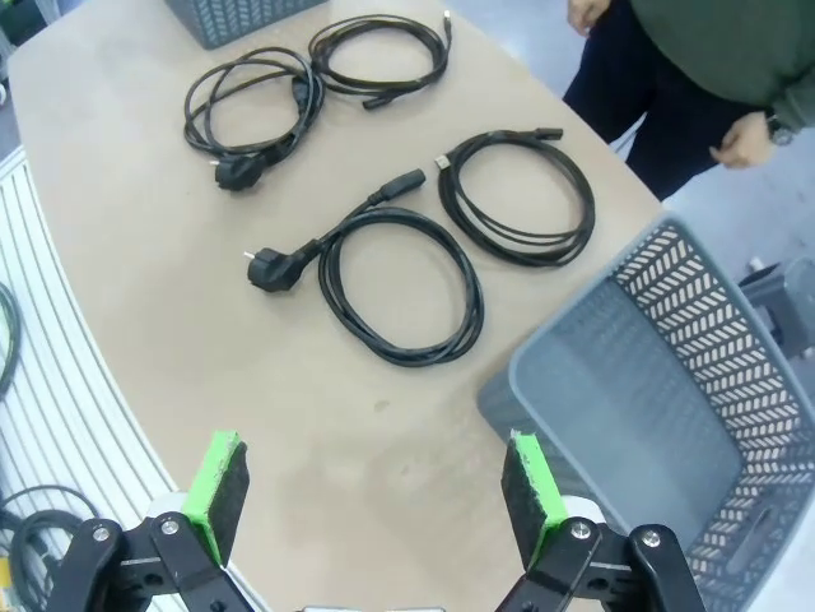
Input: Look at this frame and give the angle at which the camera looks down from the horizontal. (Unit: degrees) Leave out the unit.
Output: 71
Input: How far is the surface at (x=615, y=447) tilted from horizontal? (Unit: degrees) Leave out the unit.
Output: 0
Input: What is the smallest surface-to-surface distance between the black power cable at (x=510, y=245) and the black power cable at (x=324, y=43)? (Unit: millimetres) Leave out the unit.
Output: 82
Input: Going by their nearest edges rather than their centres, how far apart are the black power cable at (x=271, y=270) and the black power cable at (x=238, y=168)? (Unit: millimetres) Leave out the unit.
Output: 73
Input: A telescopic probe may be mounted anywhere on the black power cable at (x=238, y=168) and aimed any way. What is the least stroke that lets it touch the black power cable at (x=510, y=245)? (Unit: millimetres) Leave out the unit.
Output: 137
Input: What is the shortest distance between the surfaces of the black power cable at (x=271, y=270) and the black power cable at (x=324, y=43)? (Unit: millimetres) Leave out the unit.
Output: 101
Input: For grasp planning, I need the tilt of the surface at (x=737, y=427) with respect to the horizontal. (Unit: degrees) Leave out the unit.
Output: 87
